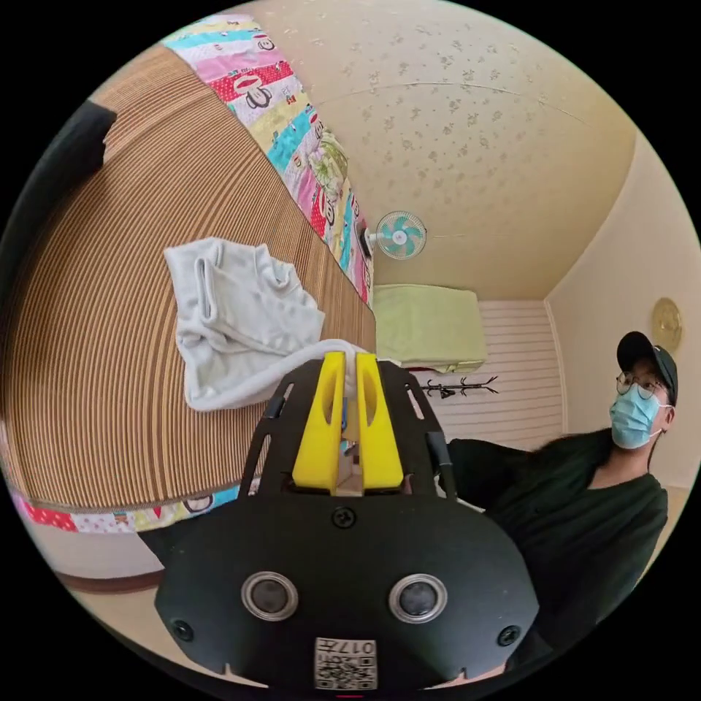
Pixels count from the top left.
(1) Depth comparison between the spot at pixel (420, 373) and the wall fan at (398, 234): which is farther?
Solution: spot at pixel (420, 373)
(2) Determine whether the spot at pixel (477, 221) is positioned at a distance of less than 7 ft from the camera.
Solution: Yes.
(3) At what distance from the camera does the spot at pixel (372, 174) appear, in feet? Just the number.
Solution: 3.4
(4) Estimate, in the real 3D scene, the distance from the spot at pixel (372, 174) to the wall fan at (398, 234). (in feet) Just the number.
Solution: 1.6
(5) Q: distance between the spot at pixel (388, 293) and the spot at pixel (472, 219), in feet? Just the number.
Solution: 4.1
